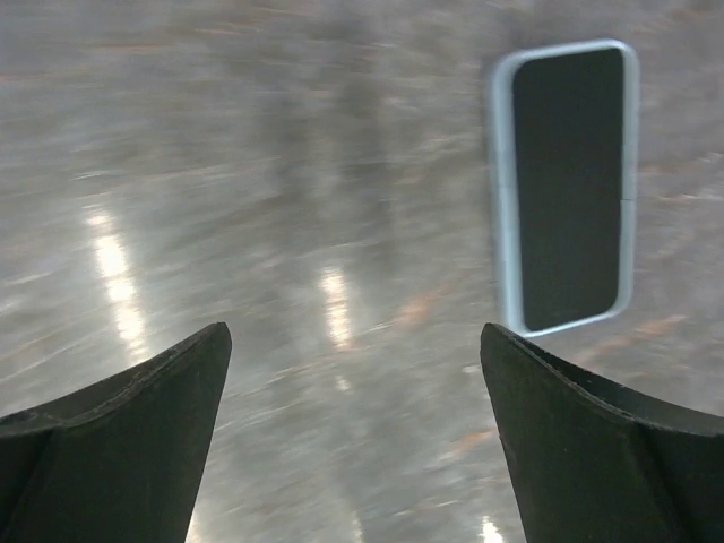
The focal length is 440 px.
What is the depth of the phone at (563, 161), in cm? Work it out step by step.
Actual span: about 15.3 cm
Opposite edges: (563, 44), (563, 328)
Span in pixels = 328 - 44 = 284 px
Depth = focal length * actual span / span in pixels = 440 * 15.3 / 284 = 23.7 cm
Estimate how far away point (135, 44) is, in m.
0.19
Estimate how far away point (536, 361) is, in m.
0.11
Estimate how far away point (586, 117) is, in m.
0.23
